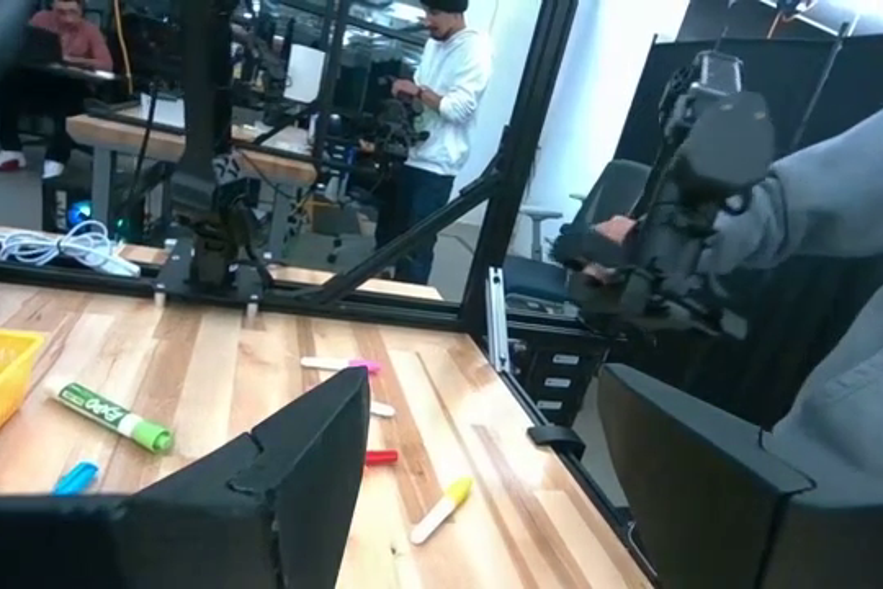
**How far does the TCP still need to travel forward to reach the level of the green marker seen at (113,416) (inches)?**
Estimated 10.2 inches.

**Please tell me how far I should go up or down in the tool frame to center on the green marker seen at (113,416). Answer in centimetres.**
Go 17.1 centimetres down.

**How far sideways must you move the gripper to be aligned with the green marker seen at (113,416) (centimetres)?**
About 26.8 centimetres left.

